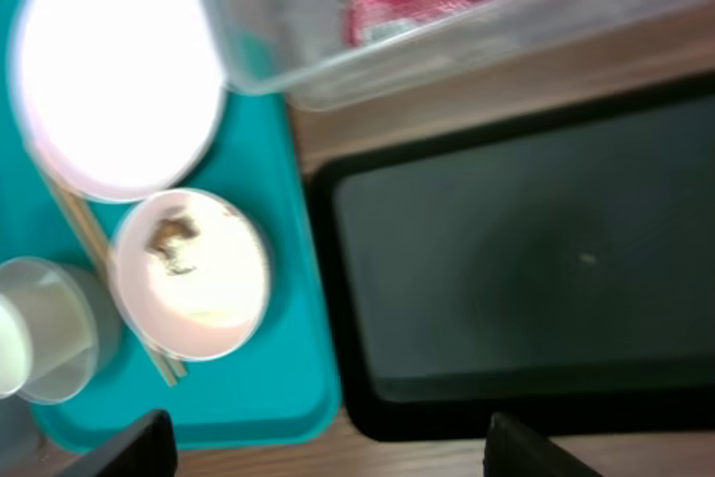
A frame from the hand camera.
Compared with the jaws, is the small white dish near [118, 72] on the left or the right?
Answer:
The answer is left.
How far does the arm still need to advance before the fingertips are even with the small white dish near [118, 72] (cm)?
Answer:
32.0cm or so.
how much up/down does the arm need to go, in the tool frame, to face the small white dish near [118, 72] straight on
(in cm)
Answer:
Moving 5.3cm up aligns it.
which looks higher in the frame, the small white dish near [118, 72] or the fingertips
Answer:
The small white dish near [118, 72] is higher in the frame.
